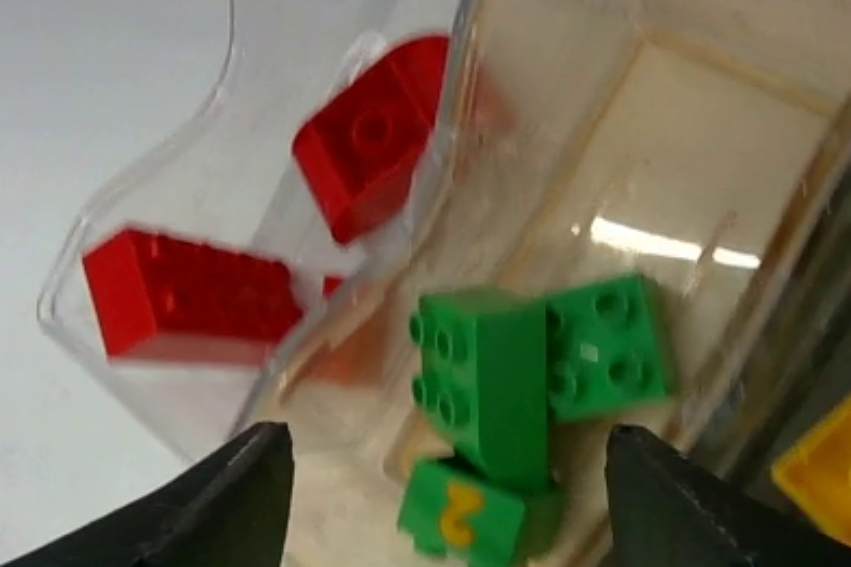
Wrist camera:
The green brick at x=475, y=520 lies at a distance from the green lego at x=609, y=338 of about 54 millimeters.
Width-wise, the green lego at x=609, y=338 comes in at 28 millimeters.
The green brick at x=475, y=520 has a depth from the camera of 203 millimeters.
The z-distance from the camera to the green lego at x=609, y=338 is 204 millimeters.
